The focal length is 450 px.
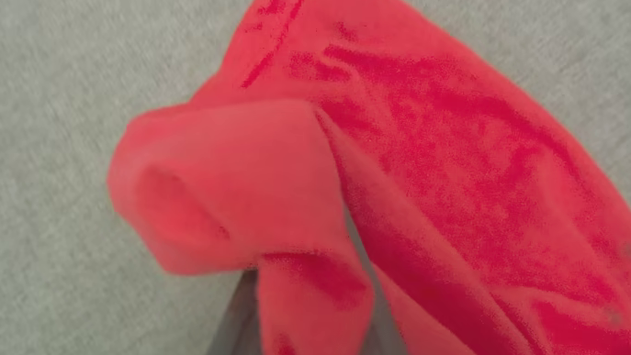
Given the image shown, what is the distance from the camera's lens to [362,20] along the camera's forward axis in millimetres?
161

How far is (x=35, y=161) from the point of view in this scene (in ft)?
0.571

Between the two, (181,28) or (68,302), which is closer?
(68,302)

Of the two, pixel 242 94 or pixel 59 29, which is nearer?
pixel 242 94

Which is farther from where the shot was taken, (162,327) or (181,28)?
(181,28)

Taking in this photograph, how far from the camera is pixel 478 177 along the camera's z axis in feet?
0.481

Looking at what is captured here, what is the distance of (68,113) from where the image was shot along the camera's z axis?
0.586 ft

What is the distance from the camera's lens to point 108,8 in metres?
0.193

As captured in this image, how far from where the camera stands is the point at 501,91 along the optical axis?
0.485 ft

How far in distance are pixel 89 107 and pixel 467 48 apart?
5.71 inches

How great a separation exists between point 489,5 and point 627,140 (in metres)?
0.071

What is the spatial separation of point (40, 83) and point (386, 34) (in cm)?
14.1

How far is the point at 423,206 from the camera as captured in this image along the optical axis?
14.4 centimetres

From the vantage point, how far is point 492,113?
0.149m

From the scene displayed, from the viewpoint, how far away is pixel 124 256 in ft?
0.521

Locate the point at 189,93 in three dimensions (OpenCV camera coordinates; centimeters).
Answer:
(-4.9, -3.3, 17.4)

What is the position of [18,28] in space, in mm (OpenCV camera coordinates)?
(-132, -66, 199)

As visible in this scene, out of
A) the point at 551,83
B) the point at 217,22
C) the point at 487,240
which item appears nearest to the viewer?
the point at 487,240

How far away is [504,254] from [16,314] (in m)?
0.167

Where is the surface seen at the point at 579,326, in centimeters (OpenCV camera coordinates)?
(7.6, 4.3, 12.5)

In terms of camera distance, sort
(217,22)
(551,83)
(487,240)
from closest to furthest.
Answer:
(487,240) → (551,83) → (217,22)

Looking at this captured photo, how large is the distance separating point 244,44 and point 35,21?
0.103 meters
